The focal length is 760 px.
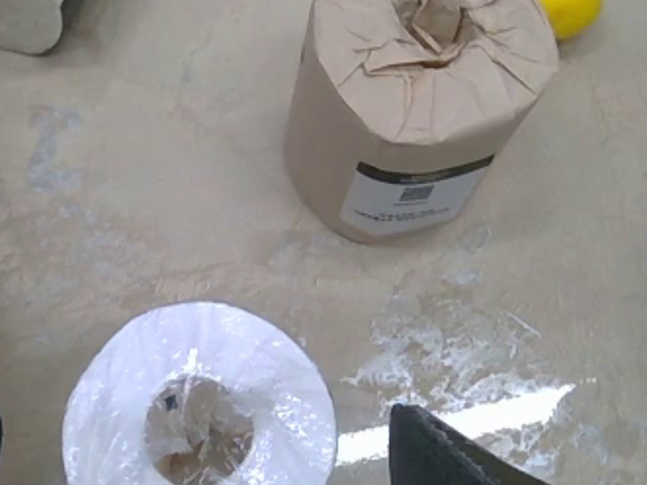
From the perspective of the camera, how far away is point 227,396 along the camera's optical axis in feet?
0.892

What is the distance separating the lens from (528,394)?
390 mm

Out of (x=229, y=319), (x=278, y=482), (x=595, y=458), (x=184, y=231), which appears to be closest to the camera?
(x=278, y=482)

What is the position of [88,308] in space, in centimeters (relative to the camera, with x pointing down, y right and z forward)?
(3.4, -12.3, 38.7)

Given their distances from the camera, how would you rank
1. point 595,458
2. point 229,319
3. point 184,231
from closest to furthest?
1. point 229,319
2. point 595,458
3. point 184,231

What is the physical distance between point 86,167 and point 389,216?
173 millimetres

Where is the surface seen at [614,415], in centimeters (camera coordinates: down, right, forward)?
(8.6, 14.3, 39.0)

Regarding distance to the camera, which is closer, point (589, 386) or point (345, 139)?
point (345, 139)

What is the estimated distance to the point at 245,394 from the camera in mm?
273

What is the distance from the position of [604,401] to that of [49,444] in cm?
27.6

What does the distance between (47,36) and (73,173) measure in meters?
0.080

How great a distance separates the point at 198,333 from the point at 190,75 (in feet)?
0.719

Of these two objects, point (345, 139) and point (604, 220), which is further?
point (604, 220)

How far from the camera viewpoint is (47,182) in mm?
415

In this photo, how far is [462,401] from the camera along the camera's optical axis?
1.263 ft

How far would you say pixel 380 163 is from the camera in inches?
13.13

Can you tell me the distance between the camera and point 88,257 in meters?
0.399

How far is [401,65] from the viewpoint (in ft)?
1.063

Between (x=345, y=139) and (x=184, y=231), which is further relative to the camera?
(x=184, y=231)

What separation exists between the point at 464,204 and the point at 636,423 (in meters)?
0.137

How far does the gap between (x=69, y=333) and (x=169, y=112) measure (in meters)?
0.142

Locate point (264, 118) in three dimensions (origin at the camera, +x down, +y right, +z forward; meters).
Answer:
(-0.071, -0.035, 0.444)

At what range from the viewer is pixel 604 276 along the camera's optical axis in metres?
0.421
